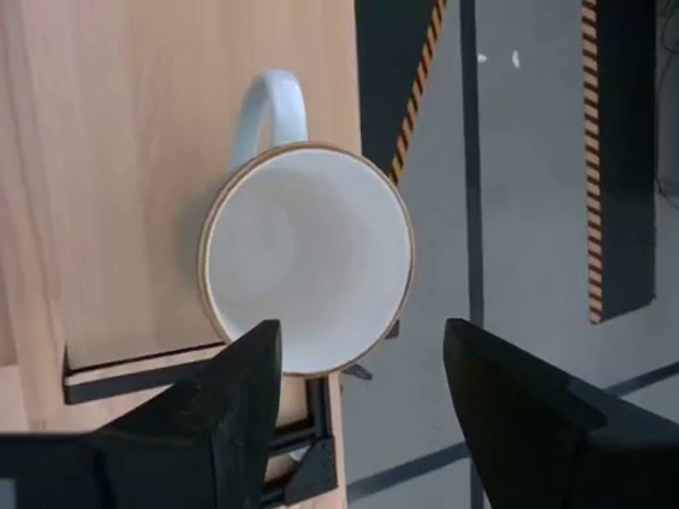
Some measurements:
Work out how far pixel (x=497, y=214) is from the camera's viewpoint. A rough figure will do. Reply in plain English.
About 1.8 metres.
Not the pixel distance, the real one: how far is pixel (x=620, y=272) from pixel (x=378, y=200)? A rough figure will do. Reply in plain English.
I get 2.4 metres.
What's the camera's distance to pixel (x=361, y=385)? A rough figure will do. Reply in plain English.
That's 1.5 metres.
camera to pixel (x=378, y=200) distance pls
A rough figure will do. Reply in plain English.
0.2 metres, roughly.
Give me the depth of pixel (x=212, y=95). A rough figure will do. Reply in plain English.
The camera is 0.3 metres from pixel (x=212, y=95).
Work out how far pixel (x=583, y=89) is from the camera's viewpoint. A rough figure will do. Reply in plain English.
Maybe 1.9 metres.
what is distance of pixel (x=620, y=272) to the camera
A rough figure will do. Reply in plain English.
The camera is 2.2 metres from pixel (x=620, y=272).
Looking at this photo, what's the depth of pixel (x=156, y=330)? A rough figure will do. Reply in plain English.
It's 0.3 metres away.
